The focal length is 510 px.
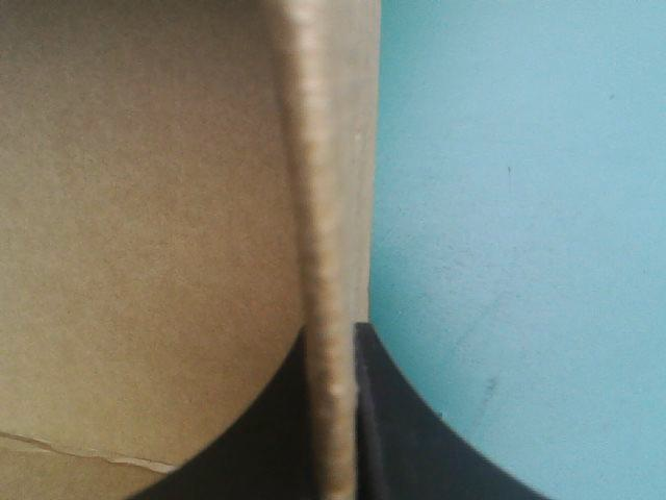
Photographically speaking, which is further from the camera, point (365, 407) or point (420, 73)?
point (420, 73)

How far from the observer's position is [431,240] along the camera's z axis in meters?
0.36

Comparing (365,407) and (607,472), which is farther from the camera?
(607,472)

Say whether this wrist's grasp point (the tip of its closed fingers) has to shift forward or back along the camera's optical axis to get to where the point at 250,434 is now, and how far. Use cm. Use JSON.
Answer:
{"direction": "back", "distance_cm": 4.8}

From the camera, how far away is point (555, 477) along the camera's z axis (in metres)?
0.31

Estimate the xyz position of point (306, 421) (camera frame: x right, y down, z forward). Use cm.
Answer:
(-0.4, 3.0, 8.0)

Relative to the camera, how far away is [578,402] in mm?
322

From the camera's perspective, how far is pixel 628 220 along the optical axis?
1.131 feet

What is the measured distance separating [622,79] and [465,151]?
121 mm

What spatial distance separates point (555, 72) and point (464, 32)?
2.89 inches

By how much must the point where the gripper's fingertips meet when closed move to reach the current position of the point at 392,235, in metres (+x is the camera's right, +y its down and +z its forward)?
(0.042, -0.025, 0.243)

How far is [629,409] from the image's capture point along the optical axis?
0.32 meters

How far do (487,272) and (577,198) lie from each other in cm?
8.0

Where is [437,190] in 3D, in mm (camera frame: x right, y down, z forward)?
(76, -26, 369)

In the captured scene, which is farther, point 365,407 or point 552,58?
point 552,58

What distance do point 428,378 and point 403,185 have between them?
0.13 m

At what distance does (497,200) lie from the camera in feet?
1.18

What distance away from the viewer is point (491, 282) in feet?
1.14

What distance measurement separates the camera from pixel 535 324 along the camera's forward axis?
33.7 centimetres

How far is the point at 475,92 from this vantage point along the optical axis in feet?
1.26

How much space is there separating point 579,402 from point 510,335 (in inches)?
2.17

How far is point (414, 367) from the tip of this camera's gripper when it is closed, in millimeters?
233

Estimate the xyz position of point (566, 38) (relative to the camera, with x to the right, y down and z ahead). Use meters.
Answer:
(0.173, -0.139, 0.383)

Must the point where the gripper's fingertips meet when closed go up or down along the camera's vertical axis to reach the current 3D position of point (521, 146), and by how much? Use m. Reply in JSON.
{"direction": "up", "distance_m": 0.089}

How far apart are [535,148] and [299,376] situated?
1.058 feet
